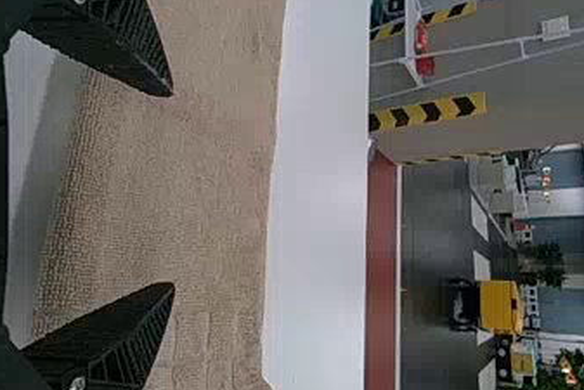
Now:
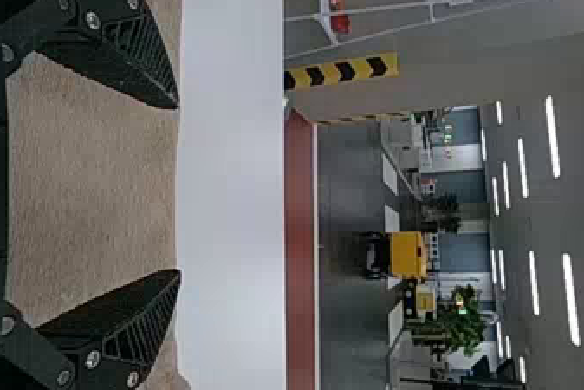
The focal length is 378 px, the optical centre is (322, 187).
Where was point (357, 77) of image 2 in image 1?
[443, 117]
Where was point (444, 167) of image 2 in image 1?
[543, 212]
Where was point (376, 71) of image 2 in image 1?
[463, 111]
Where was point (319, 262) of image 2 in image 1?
[401, 307]
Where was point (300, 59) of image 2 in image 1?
[385, 102]
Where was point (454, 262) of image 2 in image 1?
[558, 321]
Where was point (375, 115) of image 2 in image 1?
[462, 155]
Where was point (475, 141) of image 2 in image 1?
[580, 184]
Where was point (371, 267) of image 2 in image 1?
[458, 318]
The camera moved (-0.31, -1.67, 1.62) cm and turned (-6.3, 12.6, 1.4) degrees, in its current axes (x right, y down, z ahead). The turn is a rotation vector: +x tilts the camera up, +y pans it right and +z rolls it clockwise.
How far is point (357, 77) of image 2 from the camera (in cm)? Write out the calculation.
In image 1: (443, 117)
Lens distortion: small
Without the rotation = (443, 117) rotated by (6.3, -12.6, -1.4) degrees = (356, 75)
Parallax in y = 75 - 77 = -2 px, too small to triangulate
Depth ≈ 223.0 cm
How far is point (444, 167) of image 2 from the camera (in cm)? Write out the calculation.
In image 1: (543, 212)
Lens distortion: small
Without the rotation = (543, 212) rotated by (6.3, -12.6, -1.4) degrees = (443, 166)
Parallax in x = 443 - 444 = -1 px, too small to triangulate
Depth ≈ 1179.7 cm
